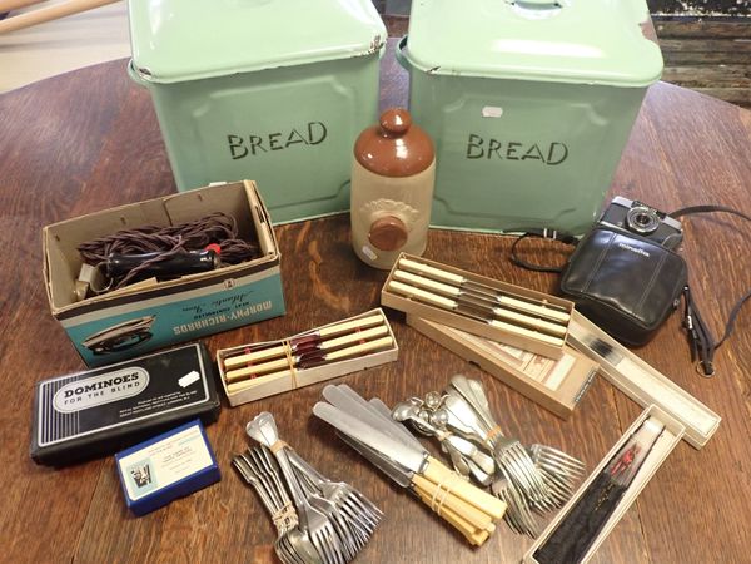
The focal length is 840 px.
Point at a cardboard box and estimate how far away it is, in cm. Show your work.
Pixel: (165, 298)
Endpoints: (50, 303), (278, 253)
Span in the image = sqrt((278 - 50)^2 + (303 - 253)^2) = 233 px
Actual span: about 26.4 cm
Depth = focal length * actual span / span in the image = 840 * 26.4 / 233 = 95.2 cm
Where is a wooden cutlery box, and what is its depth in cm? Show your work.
Pixel: (473, 321)
Endpoints: (386, 281), (566, 334)
Span in the image = sqrt((566 - 386)^2 + (334 - 281)^2) = 188 px
Actual span: about 21.8 cm
Depth = focal length * actual span / span in the image = 840 * 21.8 / 188 = 97.4 cm
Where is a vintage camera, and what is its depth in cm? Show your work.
Pixel: (627, 271)
Endpoints: (613, 336), (641, 203)
Span in the image = sqrt((641 - 613)^2 + (336 - 203)^2) = 136 px
Actual span: about 15.8 cm
Depth = focal length * actual span / span in the image = 840 * 15.8 / 136 = 97.6 cm
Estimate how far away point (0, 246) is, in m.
1.083
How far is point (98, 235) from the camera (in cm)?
98.2
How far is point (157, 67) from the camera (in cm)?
92.2
